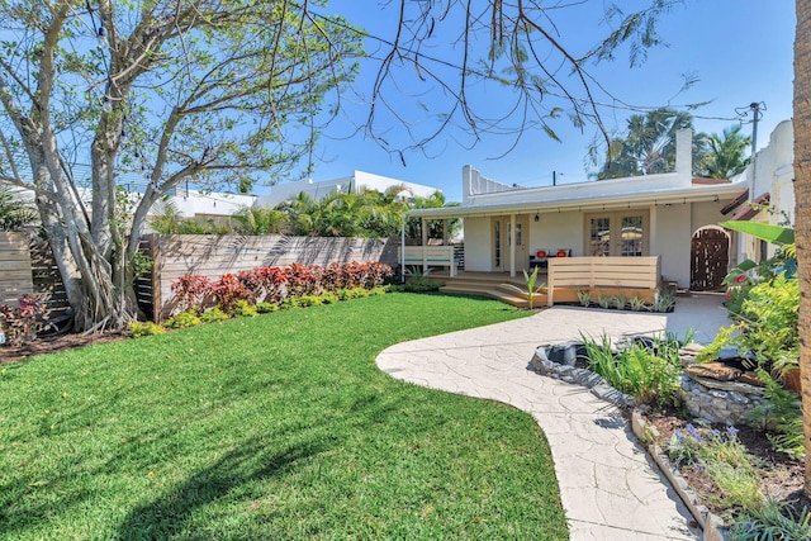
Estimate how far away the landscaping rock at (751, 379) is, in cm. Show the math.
Edges: (739, 377), (764, 384)
True size: about 23.2 cm
Apparent size = sqrt((764 - 739)^2 + (384 - 377)^2) = 26 px
Focal length: about 390 px
Depth = focal length * true size / apparent size = 390 * 23.2 / 26 = 348.0 cm
